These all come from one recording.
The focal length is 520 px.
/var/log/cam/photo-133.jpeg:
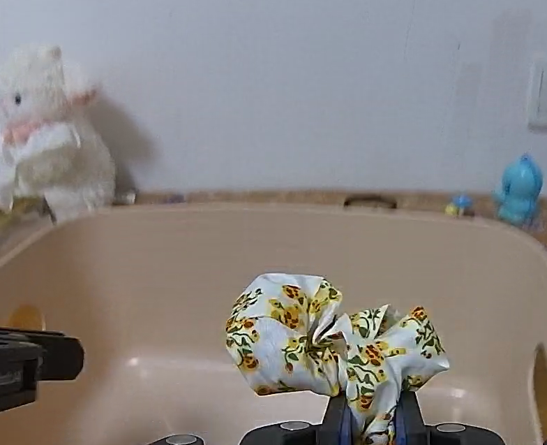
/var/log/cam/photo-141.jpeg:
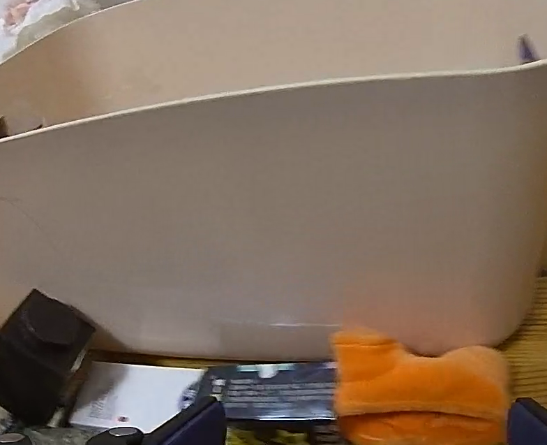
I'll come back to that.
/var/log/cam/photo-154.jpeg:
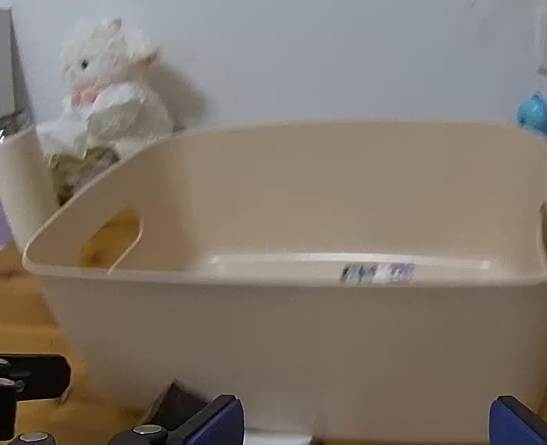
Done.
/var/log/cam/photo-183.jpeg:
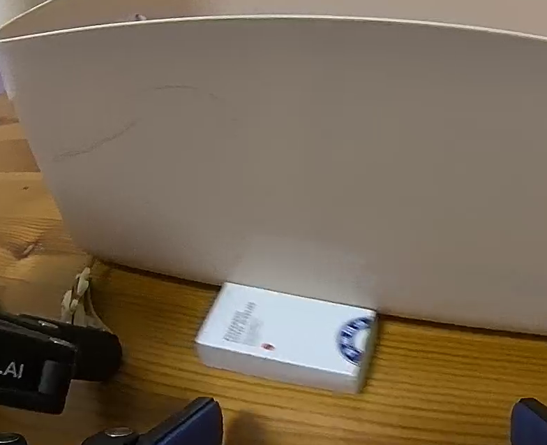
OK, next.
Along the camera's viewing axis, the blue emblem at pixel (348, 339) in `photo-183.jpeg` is 6.9 inches out.
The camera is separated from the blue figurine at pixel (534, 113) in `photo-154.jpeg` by 22.1 inches.
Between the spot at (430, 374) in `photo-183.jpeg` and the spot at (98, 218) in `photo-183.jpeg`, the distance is 5.8 inches.
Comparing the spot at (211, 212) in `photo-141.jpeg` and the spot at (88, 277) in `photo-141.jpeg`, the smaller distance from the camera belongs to the spot at (211, 212) in `photo-141.jpeg`.
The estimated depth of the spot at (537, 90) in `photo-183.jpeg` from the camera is 4.4 inches.
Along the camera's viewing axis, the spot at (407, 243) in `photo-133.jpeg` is 11.0 inches out.
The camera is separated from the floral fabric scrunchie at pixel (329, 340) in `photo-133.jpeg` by 5.4 inches.
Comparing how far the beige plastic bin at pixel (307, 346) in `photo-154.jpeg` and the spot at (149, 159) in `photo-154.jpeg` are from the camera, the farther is the spot at (149, 159) in `photo-154.jpeg`.
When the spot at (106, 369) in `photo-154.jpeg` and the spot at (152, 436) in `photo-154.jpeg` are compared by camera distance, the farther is the spot at (106, 369) in `photo-154.jpeg`.
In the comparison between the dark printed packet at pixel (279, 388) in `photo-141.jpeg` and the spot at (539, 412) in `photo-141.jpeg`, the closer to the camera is the spot at (539, 412) in `photo-141.jpeg`.
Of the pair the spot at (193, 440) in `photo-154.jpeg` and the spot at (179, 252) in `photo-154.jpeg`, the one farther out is the spot at (179, 252) in `photo-154.jpeg`.
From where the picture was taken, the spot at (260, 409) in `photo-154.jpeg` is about 10.0 inches away.
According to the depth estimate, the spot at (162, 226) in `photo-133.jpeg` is 12.7 inches from the camera.
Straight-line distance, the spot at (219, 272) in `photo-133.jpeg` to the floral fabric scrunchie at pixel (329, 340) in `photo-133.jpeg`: 7.6 inches.
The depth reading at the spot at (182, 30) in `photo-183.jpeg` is 5.3 inches.
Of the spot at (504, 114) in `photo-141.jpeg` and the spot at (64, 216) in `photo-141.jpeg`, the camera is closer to the spot at (504, 114) in `photo-141.jpeg`.
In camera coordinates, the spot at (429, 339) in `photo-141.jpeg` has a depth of 6.6 inches.
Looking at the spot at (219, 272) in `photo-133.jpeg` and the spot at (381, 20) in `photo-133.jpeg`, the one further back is the spot at (381, 20) in `photo-133.jpeg`.
